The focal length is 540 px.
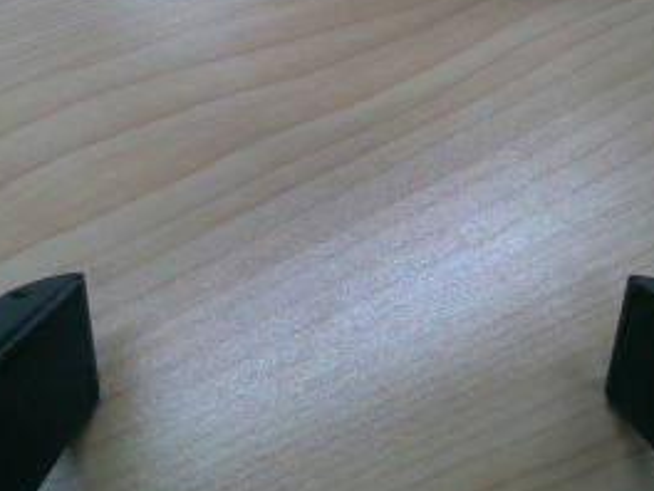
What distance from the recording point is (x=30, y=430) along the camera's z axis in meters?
0.067

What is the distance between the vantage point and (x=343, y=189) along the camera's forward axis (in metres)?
0.118

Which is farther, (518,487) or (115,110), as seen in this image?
(115,110)

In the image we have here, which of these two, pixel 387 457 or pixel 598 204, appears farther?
pixel 598 204

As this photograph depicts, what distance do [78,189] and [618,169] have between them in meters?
0.120

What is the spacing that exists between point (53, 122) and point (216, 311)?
0.063 m

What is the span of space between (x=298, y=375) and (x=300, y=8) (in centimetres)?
9.8

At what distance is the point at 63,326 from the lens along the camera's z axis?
0.075m

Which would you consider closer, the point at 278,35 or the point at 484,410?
the point at 484,410

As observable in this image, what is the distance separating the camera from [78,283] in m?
0.080

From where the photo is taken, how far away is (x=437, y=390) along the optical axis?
0.099 meters

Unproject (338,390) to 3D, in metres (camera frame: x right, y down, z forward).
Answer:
(0.002, 0.027, 0.099)

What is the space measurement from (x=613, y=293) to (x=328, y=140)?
0.223 ft

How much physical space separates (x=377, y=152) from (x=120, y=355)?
0.070 meters

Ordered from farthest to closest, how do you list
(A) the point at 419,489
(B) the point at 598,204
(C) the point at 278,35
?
(C) the point at 278,35 → (B) the point at 598,204 → (A) the point at 419,489

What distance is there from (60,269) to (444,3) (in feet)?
0.385

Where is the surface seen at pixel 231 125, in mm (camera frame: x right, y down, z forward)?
(-22, -28, 125)

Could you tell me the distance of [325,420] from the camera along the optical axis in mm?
96

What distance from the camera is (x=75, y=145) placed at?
12.2 cm

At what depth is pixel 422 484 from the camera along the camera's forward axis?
0.301 ft

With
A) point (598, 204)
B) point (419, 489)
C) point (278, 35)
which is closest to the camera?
point (419, 489)

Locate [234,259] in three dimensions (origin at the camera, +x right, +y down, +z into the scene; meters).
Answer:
(-0.019, 0.003, 0.110)

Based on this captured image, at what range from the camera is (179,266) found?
4.28 inches
